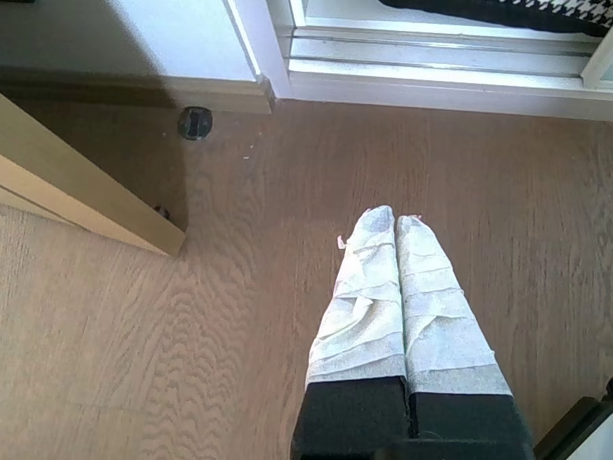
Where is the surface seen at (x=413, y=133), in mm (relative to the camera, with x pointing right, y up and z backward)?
(188, 169, -791)

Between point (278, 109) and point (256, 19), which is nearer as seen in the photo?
point (256, 19)

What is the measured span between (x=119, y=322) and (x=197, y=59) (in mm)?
436

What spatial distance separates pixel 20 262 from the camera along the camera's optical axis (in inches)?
31.94

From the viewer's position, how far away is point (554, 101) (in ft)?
2.404

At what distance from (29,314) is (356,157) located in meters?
0.600

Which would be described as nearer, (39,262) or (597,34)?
(597,34)

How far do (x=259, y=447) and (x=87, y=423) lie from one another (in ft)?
0.888

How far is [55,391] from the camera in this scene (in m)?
0.744

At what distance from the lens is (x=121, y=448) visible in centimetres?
70.6

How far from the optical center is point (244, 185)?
0.802 m

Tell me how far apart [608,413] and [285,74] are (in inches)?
25.81

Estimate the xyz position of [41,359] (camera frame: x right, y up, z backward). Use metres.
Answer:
(-0.422, -0.207, -0.762)

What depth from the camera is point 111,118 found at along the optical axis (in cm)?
87.1

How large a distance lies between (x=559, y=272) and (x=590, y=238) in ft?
0.257

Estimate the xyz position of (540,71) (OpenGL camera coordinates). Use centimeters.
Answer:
(38.0, 25.7, -71.6)

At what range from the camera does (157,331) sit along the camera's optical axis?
748 millimetres

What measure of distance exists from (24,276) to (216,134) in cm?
39.8

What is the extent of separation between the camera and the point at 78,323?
0.770 m

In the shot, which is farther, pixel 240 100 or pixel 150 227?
pixel 240 100

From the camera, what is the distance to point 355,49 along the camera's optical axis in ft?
2.535
